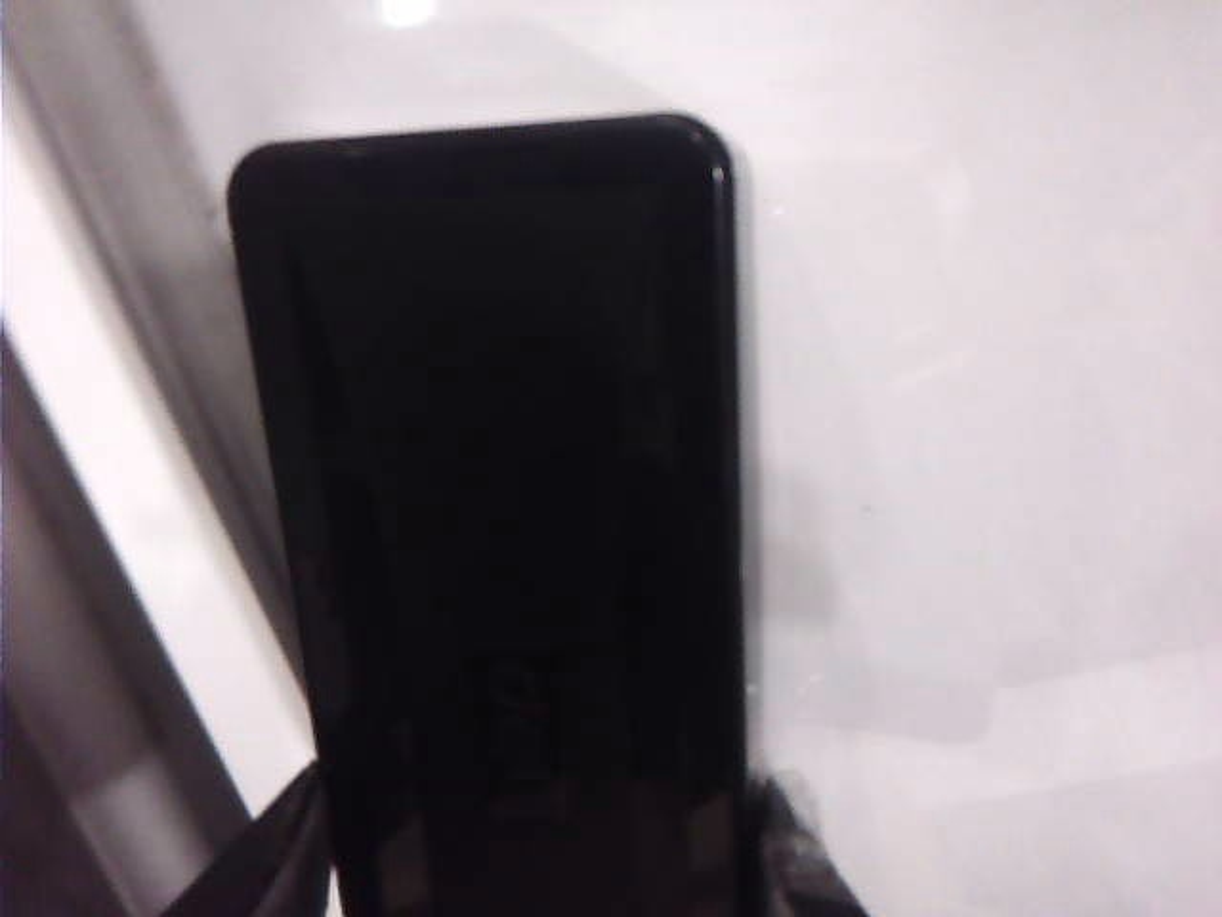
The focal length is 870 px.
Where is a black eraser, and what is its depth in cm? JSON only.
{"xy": [506, 514], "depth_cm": 9.9}
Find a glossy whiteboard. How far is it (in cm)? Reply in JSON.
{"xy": [995, 344], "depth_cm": 9.9}
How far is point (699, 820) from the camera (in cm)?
10.6
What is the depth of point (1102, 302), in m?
0.096
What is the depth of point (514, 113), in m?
0.099
